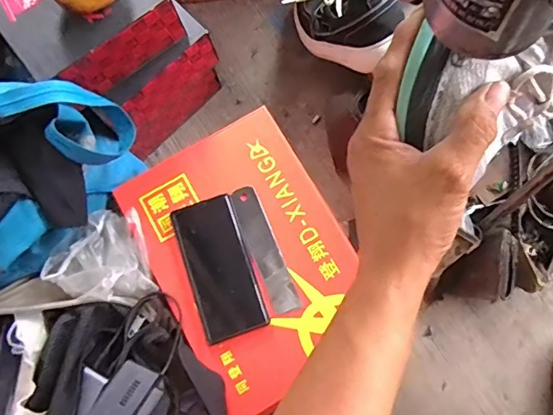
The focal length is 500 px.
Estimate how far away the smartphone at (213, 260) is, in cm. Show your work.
Edge pixels: (196, 203), (240, 336)
Real size parallel to the image plane ≈ 16.7 cm
Size in pixels = √((240 − 196)² + (336 − 203)²) = 140 px
Depth = focal length × real size / size in pixels = 500 × 16.7 / 140 = 59.6 cm
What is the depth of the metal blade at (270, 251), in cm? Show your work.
Edge pixels: (238, 190), (290, 313)
Real size parallel to the image plane ≈ 16.3 cm
Size in pixels = √((290 − 238)² + (313 − 190)²) = 134 px
Depth = focal length × real size / size in pixels = 500 × 16.3 / 134 = 60.8 cm
